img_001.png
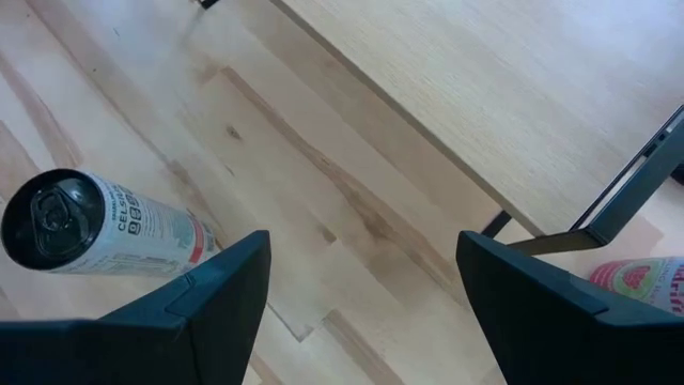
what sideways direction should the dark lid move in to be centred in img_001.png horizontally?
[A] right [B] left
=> A
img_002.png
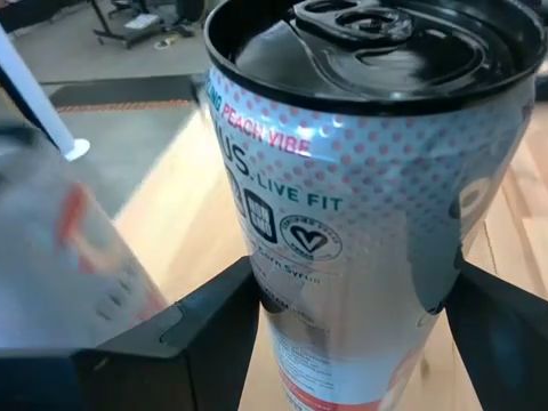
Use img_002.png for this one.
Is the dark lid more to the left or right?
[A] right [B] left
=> A
